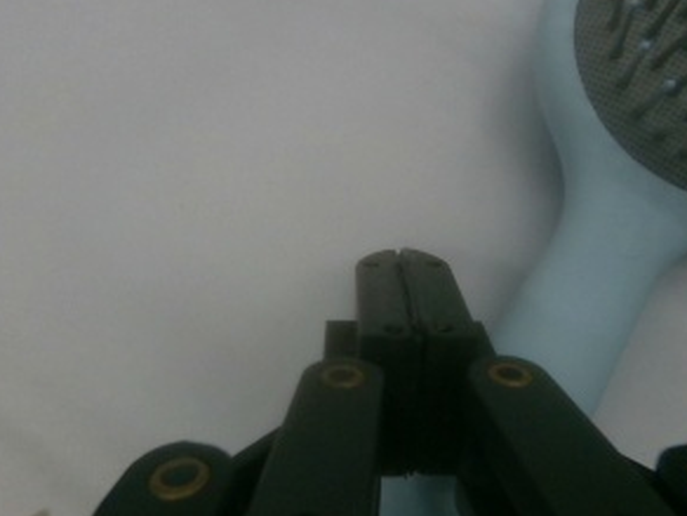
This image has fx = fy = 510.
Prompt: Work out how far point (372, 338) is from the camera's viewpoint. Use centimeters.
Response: It's about 7.6 cm away.

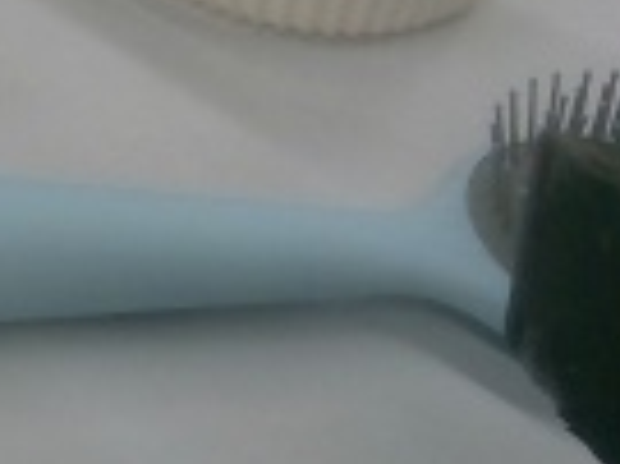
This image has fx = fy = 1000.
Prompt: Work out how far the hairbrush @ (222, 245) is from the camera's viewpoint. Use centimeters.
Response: It's about 21.1 cm away.

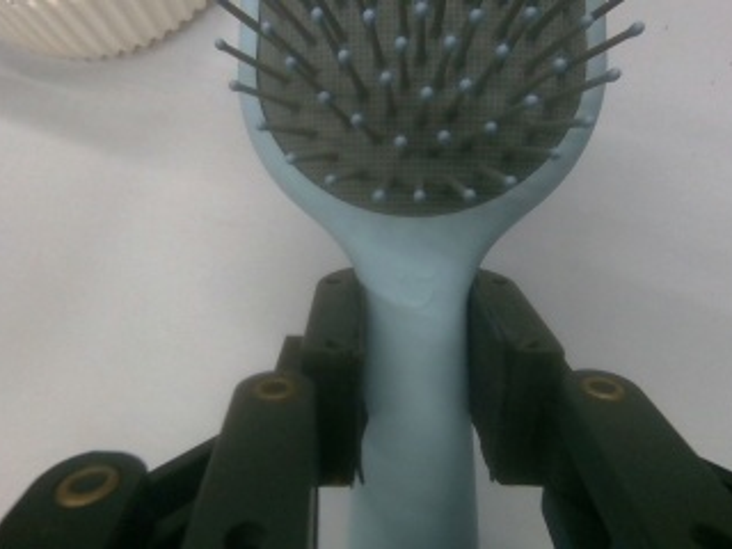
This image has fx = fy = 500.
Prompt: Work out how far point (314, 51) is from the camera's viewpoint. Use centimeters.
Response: It's about 8.3 cm away.

